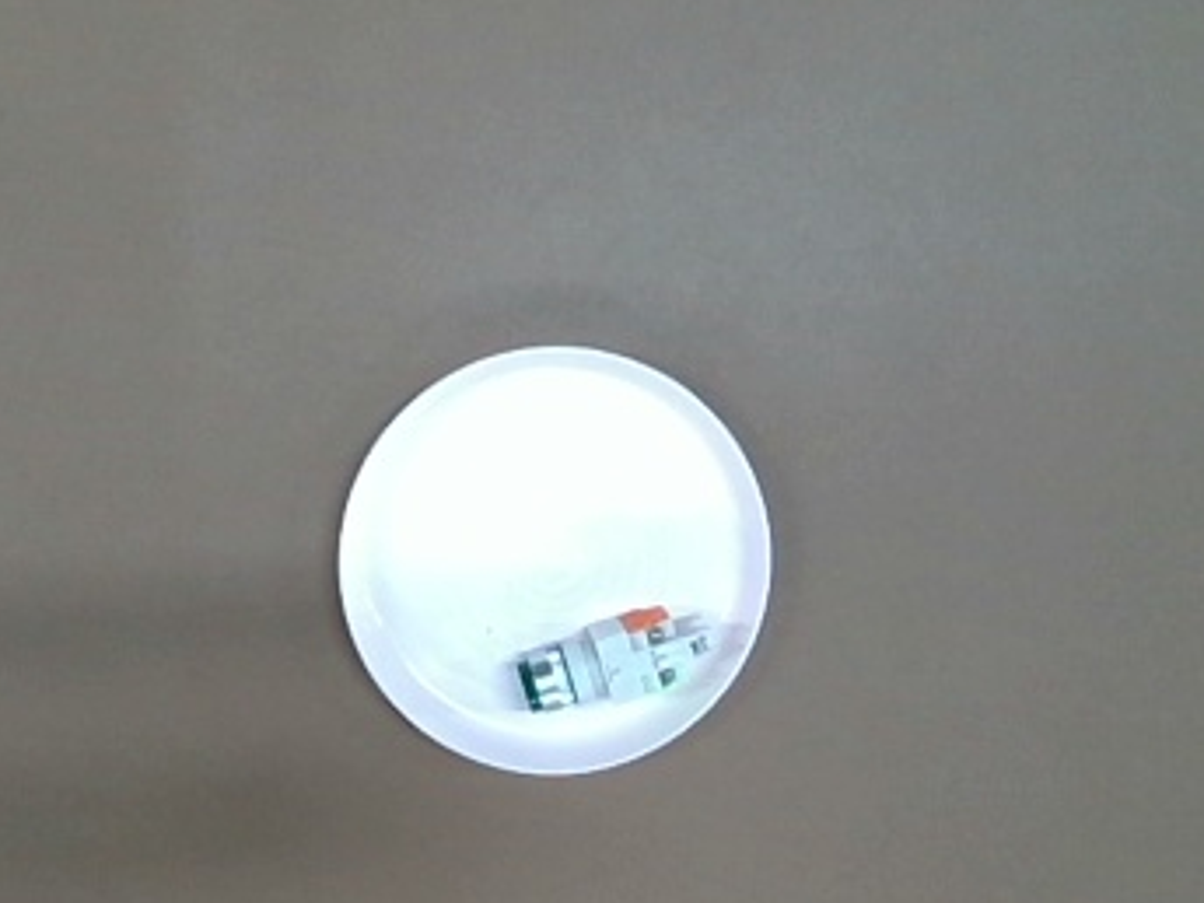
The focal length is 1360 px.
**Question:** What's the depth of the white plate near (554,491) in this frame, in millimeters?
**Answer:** 585 millimeters

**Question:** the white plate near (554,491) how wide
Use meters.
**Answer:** 0.184 meters

